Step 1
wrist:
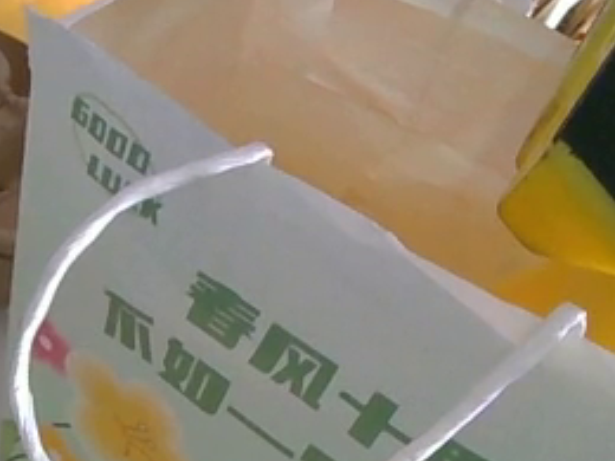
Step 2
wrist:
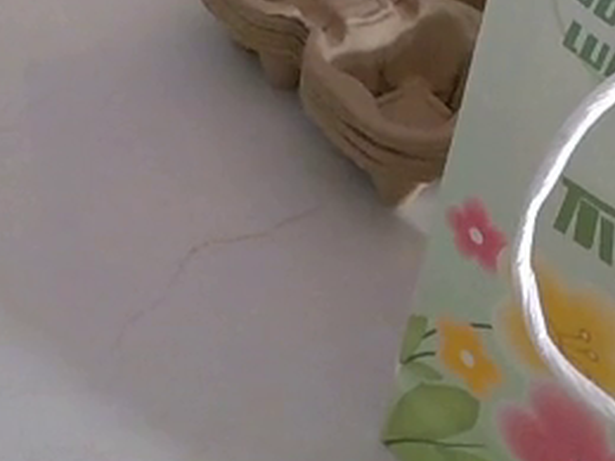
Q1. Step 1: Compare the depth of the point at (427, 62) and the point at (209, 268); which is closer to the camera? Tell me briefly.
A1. Closer: the point at (209, 268)

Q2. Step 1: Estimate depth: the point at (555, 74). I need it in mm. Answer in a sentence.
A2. That's 287 mm.

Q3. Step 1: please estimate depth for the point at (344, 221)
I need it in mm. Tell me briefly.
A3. About 194 mm from the camera.

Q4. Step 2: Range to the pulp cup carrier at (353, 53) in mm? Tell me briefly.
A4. Roughly 478 mm.

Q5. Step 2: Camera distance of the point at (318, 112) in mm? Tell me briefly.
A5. 462 mm or so.

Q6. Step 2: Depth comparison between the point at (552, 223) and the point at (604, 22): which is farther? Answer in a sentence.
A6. The point at (552, 223) is the more distant one.

